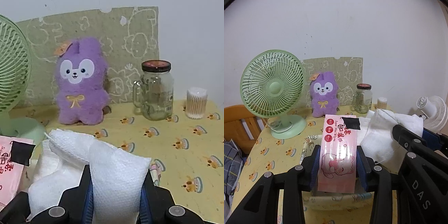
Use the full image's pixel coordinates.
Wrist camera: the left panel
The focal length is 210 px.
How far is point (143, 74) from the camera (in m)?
0.494
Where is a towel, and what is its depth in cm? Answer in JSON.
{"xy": [114, 185], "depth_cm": 9.9}
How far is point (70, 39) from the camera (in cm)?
53.8
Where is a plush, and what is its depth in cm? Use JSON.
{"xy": [81, 86], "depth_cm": 49.7}
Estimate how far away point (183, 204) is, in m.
0.296
